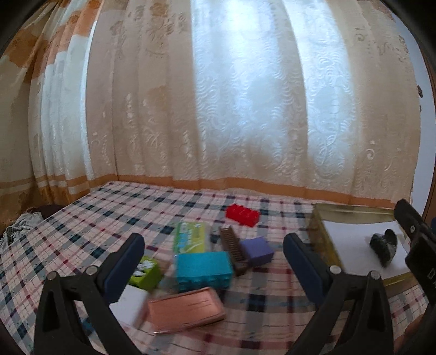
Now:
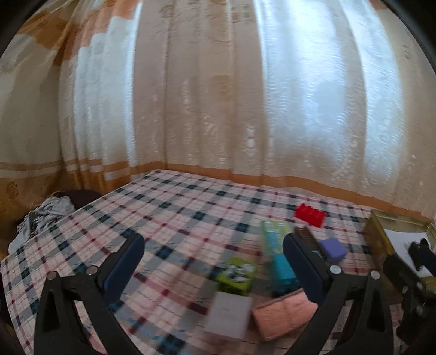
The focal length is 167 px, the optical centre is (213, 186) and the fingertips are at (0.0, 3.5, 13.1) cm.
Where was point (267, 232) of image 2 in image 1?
[180, 233]
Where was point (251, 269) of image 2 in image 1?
[151, 266]
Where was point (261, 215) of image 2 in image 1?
[190, 217]
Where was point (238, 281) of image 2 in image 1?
[135, 275]
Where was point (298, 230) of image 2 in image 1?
[222, 231]
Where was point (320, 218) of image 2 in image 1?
[252, 216]
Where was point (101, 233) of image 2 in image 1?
[56, 239]
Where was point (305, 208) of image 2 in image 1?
[236, 208]
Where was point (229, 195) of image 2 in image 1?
[166, 200]
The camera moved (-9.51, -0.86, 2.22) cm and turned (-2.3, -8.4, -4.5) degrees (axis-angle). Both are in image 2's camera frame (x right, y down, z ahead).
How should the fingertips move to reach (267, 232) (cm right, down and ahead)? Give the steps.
Same point in image 1: (180, 233)
Lens distortion: too large to triangulate
Estimated depth ≈ 22.1 cm
Right of the camera ≈ 7.7 cm
Down from the camera ≈ 6.5 cm
Offset = (right, down, depth) − fingertips = (7.7, 6.5, 22.1) − (0.0, 3.5, 13.1) = (7.7, 3.0, 9.0) cm
Between the fingers? no
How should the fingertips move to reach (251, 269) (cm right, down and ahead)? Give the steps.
Same point in image 1: (151, 266)
Lens distortion: too large to triangulate
Estimated depth ≈ 15.9 cm
Right of the camera ≈ 4.1 cm
Down from the camera ≈ 8.8 cm
Offset = (right, down, depth) − fingertips = (4.1, 8.8, 15.9) − (0.0, 3.5, 13.1) = (4.1, 5.3, 2.8) cm
Between the fingers? no
